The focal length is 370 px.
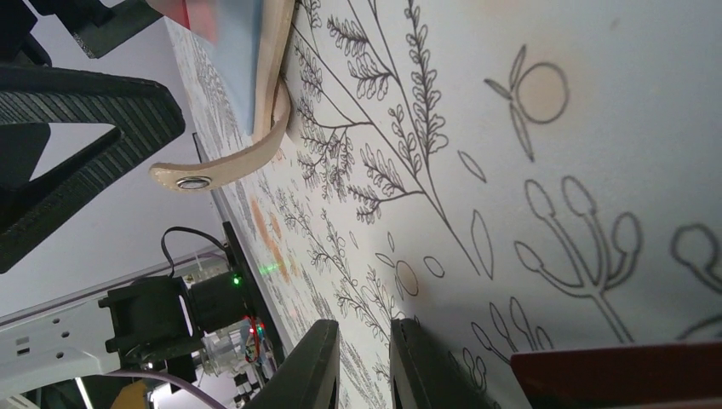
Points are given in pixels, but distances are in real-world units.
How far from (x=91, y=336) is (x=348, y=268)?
355 mm

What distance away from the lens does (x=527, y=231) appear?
0.050 meters

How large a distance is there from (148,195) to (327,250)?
2.062ft

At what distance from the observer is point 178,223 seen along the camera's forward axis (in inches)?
27.85

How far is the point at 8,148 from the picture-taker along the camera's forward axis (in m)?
0.129

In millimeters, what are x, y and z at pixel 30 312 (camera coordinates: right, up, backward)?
(-610, -192, -665)

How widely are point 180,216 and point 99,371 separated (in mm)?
386

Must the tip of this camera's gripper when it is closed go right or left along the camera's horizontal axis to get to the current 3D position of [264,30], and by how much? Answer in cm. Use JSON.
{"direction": "left", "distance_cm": 3.1}

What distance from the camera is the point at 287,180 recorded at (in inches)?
6.26

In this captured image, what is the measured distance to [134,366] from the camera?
0.374 m

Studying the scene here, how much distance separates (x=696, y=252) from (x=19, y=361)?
45.6 cm

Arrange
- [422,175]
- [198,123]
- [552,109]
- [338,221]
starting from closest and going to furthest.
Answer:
[552,109], [422,175], [338,221], [198,123]

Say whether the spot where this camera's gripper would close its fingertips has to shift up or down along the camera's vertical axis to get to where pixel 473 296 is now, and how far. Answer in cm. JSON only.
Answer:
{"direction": "up", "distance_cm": 1.8}

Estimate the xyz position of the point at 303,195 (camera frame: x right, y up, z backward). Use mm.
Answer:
(-23, 5, -145)

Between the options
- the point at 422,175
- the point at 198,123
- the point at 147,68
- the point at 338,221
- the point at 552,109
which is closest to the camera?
the point at 552,109

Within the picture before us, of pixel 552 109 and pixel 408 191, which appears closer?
pixel 552 109

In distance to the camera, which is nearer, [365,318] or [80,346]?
[365,318]

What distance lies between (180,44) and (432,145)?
1.341 feet

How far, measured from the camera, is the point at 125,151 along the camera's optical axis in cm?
10.3

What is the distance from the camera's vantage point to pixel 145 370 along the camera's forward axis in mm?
376

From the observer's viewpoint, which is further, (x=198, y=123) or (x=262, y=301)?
(x=198, y=123)

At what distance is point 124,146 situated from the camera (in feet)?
0.334

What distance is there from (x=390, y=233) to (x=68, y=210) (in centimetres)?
9.8

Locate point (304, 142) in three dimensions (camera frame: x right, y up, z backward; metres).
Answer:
(-0.020, 0.022, -0.123)

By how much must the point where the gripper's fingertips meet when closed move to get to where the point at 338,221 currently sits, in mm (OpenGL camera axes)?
(-10, 30, -22)

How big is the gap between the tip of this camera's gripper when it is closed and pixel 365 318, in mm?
28

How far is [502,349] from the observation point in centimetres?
6.3
